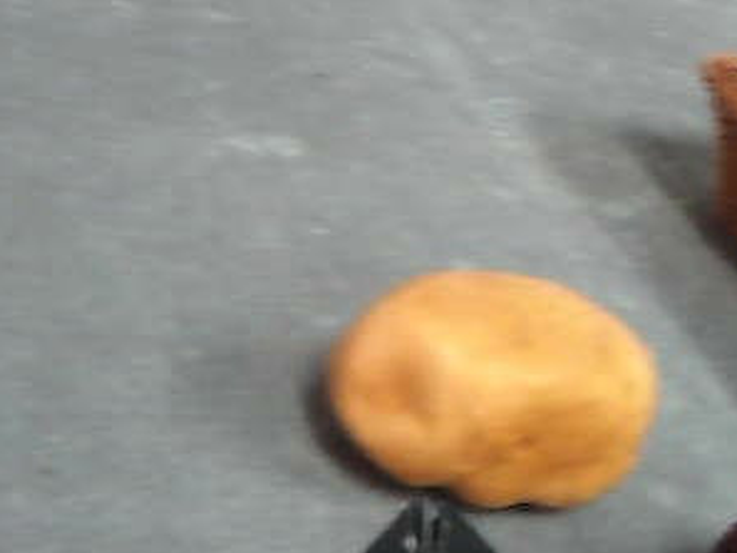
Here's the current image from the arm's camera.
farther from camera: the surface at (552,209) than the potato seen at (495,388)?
yes
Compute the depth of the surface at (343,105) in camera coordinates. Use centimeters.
about 49 centimeters
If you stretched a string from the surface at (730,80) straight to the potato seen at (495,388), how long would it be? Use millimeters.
about 284 millimeters
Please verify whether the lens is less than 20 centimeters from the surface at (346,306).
no
